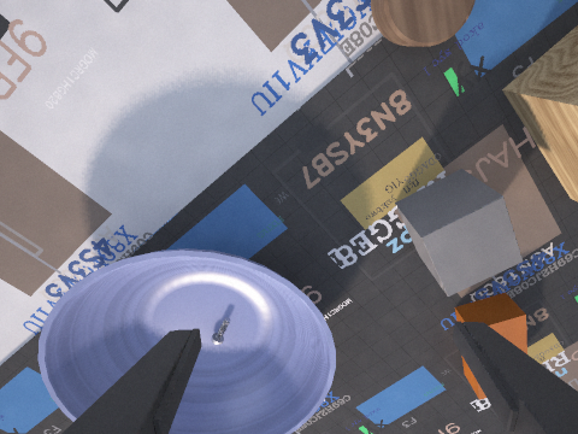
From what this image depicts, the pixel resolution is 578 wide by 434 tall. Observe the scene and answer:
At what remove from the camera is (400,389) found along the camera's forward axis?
274mm

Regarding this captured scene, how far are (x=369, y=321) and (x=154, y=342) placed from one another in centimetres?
13.8

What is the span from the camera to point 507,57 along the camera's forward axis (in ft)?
0.575

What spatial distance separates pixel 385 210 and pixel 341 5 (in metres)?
0.107

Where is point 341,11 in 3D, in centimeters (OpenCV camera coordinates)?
(2.4, -9.4, 16.6)

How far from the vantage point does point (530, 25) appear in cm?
17.0

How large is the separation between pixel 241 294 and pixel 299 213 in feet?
0.203

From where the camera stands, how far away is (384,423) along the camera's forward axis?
0.290 m

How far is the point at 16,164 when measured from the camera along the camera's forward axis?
191mm

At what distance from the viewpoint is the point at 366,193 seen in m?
0.203

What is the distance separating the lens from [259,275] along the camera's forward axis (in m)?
0.204

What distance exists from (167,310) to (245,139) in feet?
0.375

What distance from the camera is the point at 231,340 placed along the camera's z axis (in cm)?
23.9

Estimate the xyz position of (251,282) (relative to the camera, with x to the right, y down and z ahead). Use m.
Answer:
(-0.022, 0.039, 0.217)

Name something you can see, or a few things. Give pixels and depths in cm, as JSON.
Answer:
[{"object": "bowl", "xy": [228, 377], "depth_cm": 24.9}, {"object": "cube", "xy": [460, 230], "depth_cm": 16.9}, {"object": "bolt", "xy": [218, 335], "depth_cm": 23.0}]
